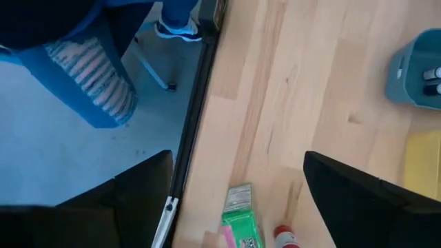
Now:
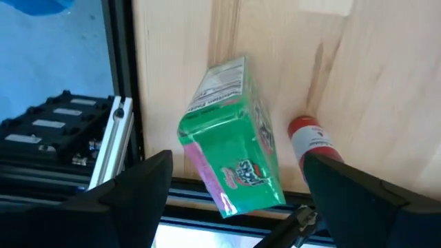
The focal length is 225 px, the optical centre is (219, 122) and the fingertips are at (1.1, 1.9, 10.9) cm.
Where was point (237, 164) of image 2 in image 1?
[247, 239]
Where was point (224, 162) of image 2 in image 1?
[241, 236]
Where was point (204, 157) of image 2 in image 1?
[232, 233]
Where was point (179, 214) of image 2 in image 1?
out of view
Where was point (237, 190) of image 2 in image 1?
out of view
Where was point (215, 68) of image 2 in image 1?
[233, 188]
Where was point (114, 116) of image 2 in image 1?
[165, 209]
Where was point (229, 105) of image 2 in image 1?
[245, 210]
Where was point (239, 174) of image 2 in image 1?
[247, 245]
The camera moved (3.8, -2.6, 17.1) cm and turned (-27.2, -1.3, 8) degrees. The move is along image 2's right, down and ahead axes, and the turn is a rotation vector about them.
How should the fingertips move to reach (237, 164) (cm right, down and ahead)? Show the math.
Match in image 1: (247, 239)
Lens distortion: small
With the camera's turn undone = (247, 239) rotated by (27.2, 1.3, -8) degrees = (256, 119)
Disparity in y = 119 - 164 = -45 px
Pixels from centre = 119 - 122 = -3 px
Depth = (focal length * move down - pixels from centre * move ahead) / disparity = (225 * (-2.6) - (-3) * 17.1) / (-45) = (-585 - (-51.3)) / (-45) = -533.7 / (-45) = 11.9 cm
Right of the camera = (x - centre x) * depth / focal length = (237 - 219) * 11.9 / 225 = 1.0 cm
Down from the camera = (y - centre y) * depth / focal length = (164 - 122) * 11.9 / 225 = 2.2 cm
Offset = (right, down, depth) - fingertips = (1.0, 2.2, 11.9) - (1.1, 1.9, 10.9) = (-0.1, 0.3, 1.0) cm
Would the fingertips close on that exact spot? maybe
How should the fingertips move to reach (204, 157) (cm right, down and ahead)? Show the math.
Match in image 1: (232, 233)
Lens distortion: small
With the camera's turn undone = (232, 233) rotated by (27.2, 1.3, -8) degrees = (242, 116)
Disparity in y = 116 - 157 = -41 px
Pixels from centre = 116 - 122 = -6 px
Depth = (focal length * move down - pixels from centre * move ahead) / disparity = (225 * (-2.6) - (-6) * 17.1) / (-41) = (-585 - (-102.6)) / (-41) = -482.4 / (-41) = 11.8 cm
Right of the camera = (x - centre x) * depth / focal length = (204 - 219) * 11.8 / 225 = -0.8 cm
Down from the camera = (y - centre y) * depth / focal length = (157 - 122) * 11.8 / 225 = 1.8 cm
Offset = (right, down, depth) - fingertips = (-0.8, 1.8, 11.8) - (1.1, 1.9, 10.9) = (-1.9, -0.1, 0.9) cm
Would the fingertips close on that exact spot? maybe
